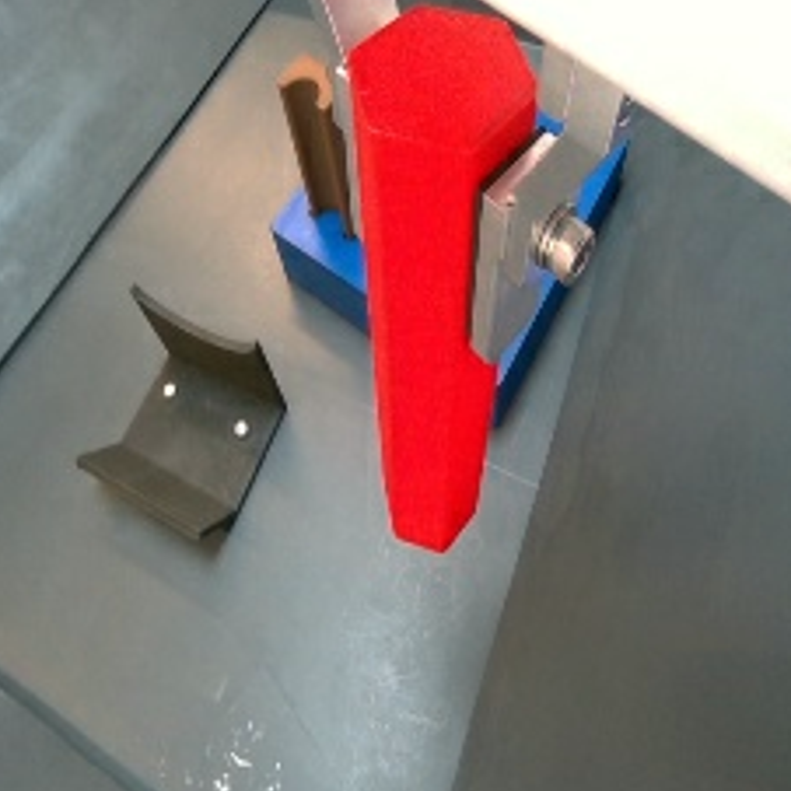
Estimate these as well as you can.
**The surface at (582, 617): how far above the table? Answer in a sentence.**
Its height is 2.4 in.

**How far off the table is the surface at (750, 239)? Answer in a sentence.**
Its height is 4.3 in.

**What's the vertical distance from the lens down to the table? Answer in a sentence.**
The camera is at 15.3 in.

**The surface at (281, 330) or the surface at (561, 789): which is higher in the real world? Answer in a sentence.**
It's the surface at (561, 789).

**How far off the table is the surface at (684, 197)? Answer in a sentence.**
Its height is 2.6 in.

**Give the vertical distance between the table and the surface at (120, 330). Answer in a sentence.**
It's 0.0 in up.

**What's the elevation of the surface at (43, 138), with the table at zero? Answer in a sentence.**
Its height is 2.3 in.

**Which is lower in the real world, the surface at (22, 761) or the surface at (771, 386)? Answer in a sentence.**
It's the surface at (22, 761).

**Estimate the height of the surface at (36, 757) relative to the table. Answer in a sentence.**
It's 0.8 in up.

